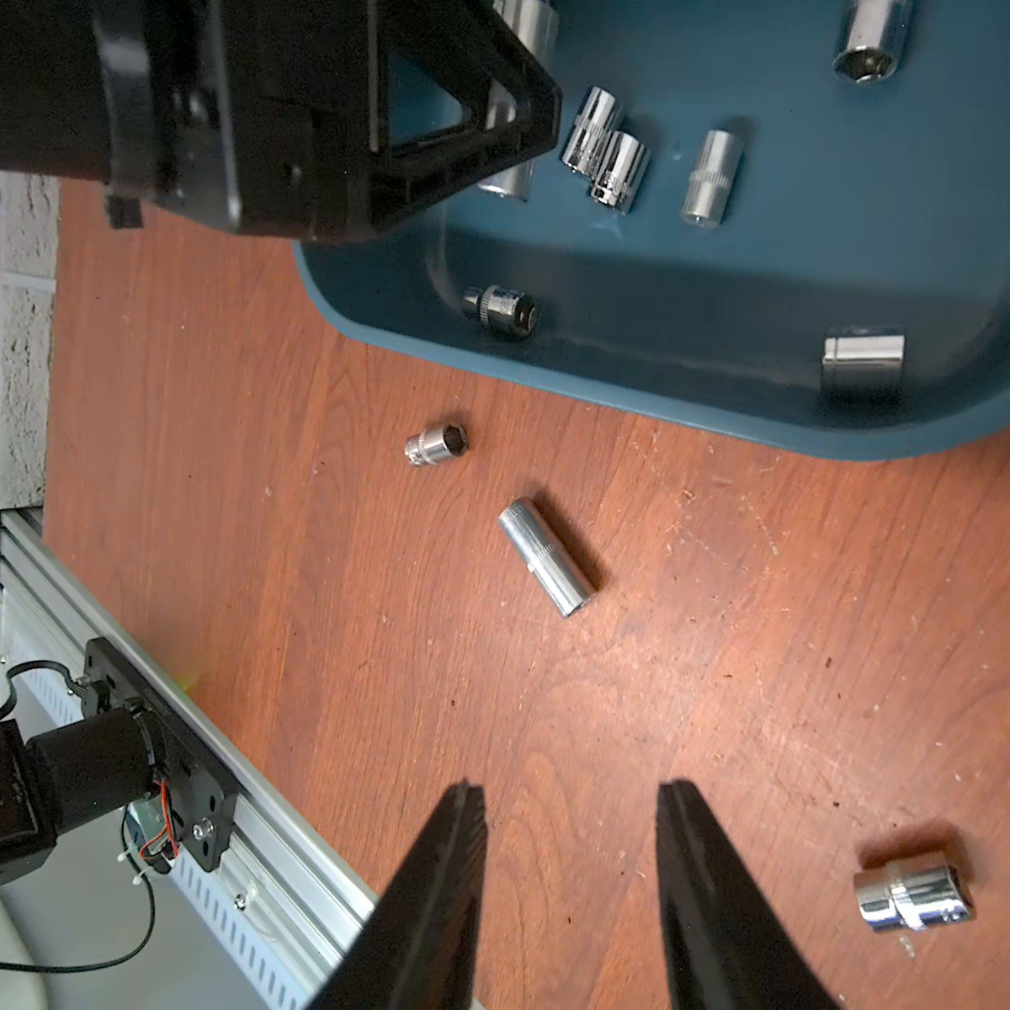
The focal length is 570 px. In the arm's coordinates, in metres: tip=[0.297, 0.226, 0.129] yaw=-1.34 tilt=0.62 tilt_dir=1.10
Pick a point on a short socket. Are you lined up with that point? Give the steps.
Short socket: at (626, 156)
Going straight down, the gripper lands at: (745, 631)
Offset right in the picture ~ -0.041 m
Offset up in the picture ~ 0.151 m
Picture right, in the arm's axes = (cos(yaw), sin(yaw)) = (cos(-1.34), sin(-1.34)) = (0.229, -0.973)
Picture up, in the arm's axes = (-sin(yaw), cos(yaw)) = (0.973, 0.229)
Move = offset right * picture right + offset up * picture up = -0.041 * (0.229, -0.973) + 0.151 * (0.973, 0.229) = (0.138, 0.074) m
Target = tip + move = (0.297, 0.226) + (0.138, 0.074) = (0.435, 0.300) m
Distance to move = sqrt(0.138**2 + 0.074**2) = 0.157 m
Lined up (within 0.02 m)? 0.157 >= 0.02, so no
